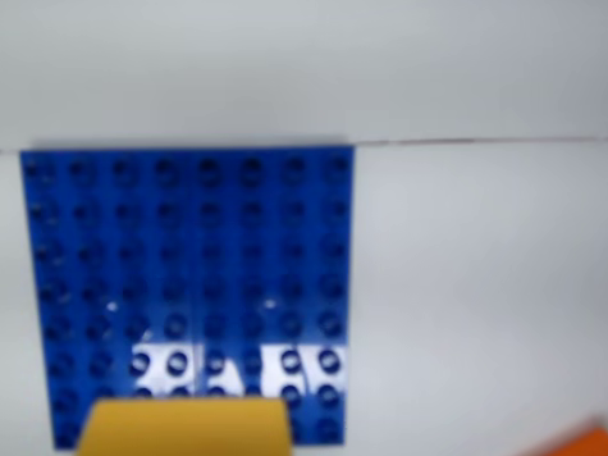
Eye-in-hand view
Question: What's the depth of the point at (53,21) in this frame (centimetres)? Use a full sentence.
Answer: From the viewpoint of this photo, the point at (53,21) is 35.6 centimeters away.

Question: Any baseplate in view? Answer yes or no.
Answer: Yes.

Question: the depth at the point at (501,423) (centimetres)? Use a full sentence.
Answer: The photo places the point at (501,423) at a depth of 40.5 centimeters.

